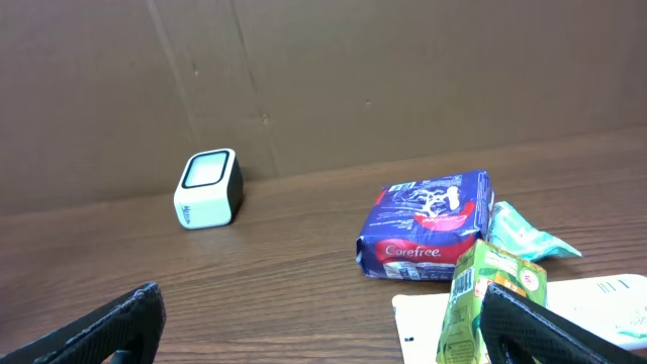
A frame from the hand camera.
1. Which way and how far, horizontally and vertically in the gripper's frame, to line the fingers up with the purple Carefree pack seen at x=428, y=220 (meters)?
0.103 meters right / 0.097 meters down
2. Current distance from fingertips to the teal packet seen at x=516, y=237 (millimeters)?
around 311 millimeters
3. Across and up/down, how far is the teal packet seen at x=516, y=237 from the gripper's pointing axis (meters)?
0.198 meters right / 0.119 meters down
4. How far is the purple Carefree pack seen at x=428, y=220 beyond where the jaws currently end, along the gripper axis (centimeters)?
around 20.3 centimeters
